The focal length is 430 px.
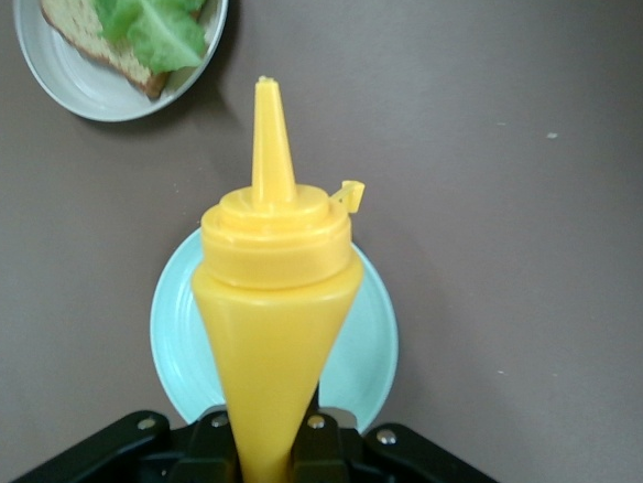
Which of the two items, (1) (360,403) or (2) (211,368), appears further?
(2) (211,368)

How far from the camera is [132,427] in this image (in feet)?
0.352

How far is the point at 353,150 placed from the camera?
333mm

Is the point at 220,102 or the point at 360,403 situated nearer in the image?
the point at 360,403

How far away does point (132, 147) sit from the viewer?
0.376 m

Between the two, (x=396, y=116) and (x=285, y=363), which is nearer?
(x=285, y=363)

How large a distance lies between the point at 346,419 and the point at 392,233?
188 mm

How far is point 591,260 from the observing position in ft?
0.980

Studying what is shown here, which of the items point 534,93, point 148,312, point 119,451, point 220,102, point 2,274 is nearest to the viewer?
point 119,451

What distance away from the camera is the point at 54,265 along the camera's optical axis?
399 millimetres

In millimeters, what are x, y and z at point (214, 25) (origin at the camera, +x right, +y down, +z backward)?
(-84, -170, -331)

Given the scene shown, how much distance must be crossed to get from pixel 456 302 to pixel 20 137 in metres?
0.422

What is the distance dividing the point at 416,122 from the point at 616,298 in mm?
188

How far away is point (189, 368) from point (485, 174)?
0.282 meters

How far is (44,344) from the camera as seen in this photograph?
1.327 feet

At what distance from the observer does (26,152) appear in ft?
1.314

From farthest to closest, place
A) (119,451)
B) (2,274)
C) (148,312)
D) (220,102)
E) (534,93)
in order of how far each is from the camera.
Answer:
(2,274) → (148,312) → (220,102) → (534,93) → (119,451)

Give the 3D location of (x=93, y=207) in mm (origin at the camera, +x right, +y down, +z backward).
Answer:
(-209, -31, -387)

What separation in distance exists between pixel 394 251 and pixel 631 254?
0.163 meters

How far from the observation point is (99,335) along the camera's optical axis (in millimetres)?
391

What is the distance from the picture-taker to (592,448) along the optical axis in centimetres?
30.4

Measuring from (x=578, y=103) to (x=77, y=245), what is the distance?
430mm

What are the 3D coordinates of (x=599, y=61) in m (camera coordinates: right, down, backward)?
(0.194, -0.126, -0.292)
